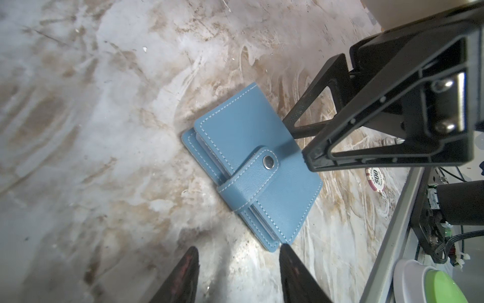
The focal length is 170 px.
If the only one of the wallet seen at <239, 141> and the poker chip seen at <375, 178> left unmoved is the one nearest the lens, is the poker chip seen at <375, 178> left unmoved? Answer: no
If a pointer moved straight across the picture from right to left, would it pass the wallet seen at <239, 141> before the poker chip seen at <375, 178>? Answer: no
